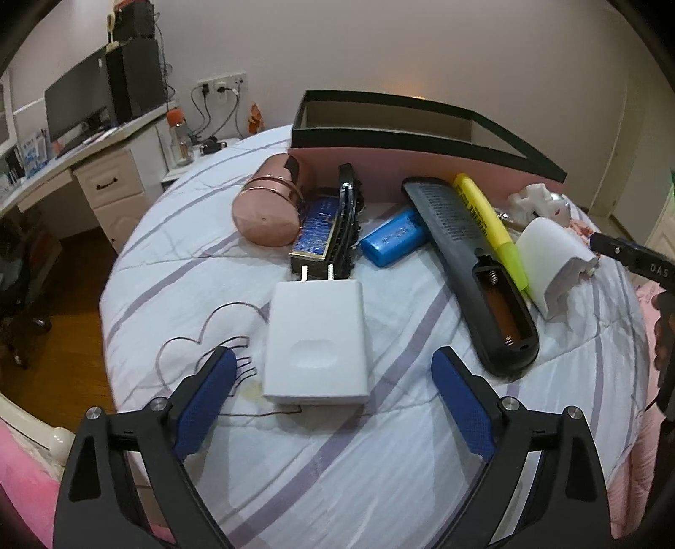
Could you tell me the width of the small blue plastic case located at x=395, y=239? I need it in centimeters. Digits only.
2.5
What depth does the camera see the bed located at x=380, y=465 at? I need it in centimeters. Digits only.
7.6
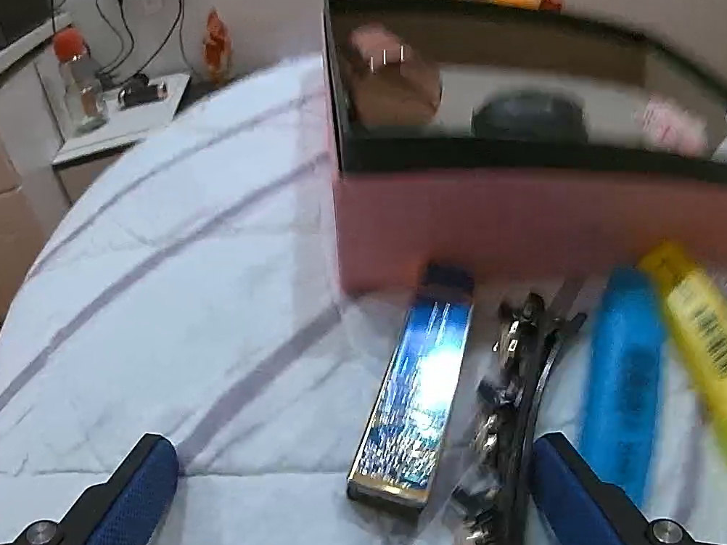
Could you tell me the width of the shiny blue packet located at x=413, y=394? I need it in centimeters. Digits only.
1.9
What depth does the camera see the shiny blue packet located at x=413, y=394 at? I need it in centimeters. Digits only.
11.1
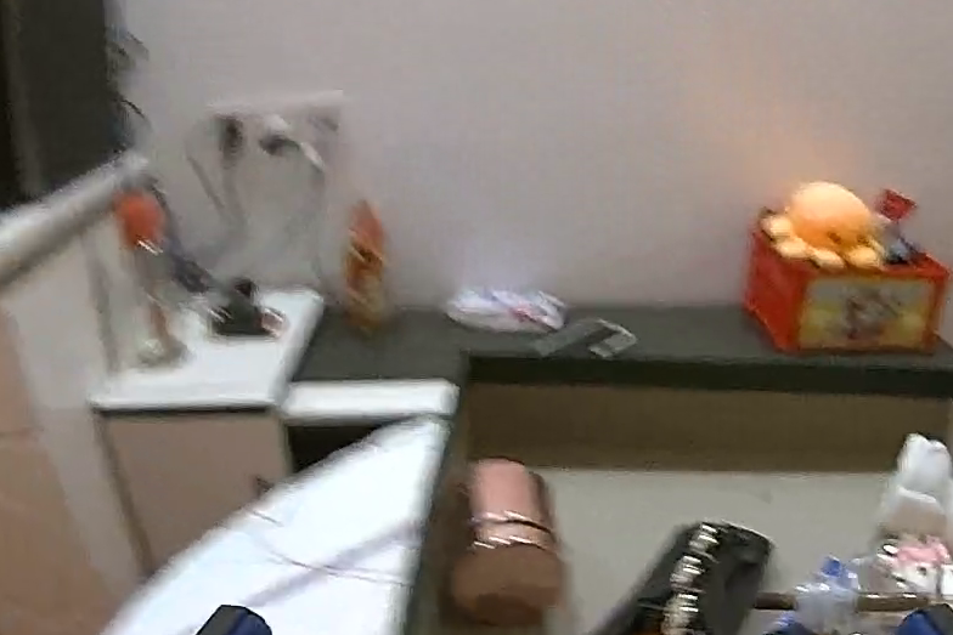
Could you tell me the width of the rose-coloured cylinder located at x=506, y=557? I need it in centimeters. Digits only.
3.6
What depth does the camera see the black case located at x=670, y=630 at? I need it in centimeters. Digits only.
22.3
